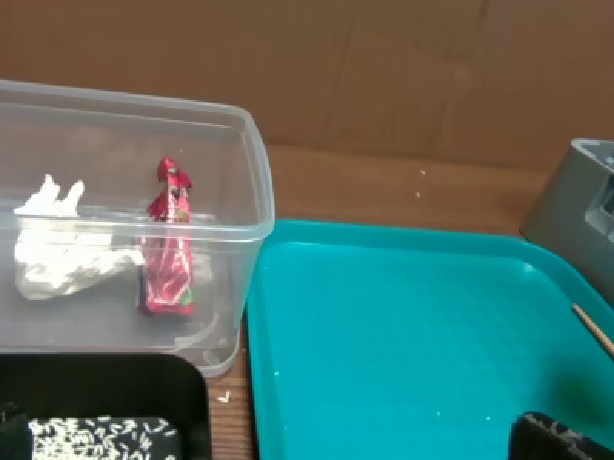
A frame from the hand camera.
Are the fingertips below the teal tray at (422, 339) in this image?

Yes

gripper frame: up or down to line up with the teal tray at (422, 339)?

Down

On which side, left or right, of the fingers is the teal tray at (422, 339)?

Right

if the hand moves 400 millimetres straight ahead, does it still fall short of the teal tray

No

